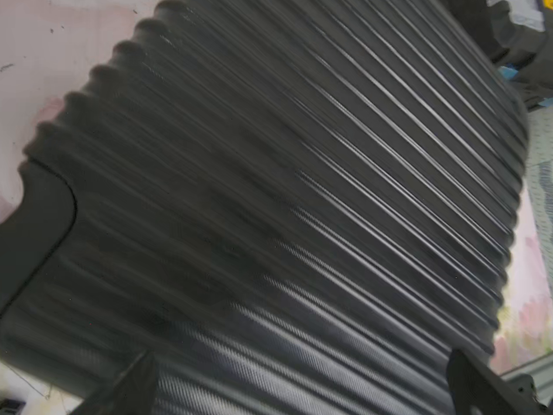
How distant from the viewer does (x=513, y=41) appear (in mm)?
408

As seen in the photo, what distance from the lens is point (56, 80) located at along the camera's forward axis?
35.4cm

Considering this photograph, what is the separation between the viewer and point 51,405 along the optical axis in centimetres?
30.5

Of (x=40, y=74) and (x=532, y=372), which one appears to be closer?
(x=40, y=74)

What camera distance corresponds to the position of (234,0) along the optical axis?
0.184m

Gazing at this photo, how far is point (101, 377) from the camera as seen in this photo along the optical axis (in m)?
0.150

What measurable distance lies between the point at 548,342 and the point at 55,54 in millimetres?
960

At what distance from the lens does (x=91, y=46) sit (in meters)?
0.373

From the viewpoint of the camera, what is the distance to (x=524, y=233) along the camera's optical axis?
61.0cm

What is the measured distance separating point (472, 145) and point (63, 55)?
0.442 metres

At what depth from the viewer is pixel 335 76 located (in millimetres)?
191

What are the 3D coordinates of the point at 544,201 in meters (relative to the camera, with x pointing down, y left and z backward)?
(-0.012, -0.627, -0.625)

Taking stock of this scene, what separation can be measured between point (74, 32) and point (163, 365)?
15.23 inches

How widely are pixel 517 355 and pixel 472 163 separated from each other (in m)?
0.535

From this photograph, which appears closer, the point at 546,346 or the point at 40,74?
the point at 40,74

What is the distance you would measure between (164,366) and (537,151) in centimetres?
84.8

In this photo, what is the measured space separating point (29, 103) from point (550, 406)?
746 mm

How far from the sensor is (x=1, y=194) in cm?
31.9

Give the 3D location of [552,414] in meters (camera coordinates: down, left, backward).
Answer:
(0.265, -0.378, -0.369)

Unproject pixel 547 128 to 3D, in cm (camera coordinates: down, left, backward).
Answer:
(-17.1, -62.6, -61.3)
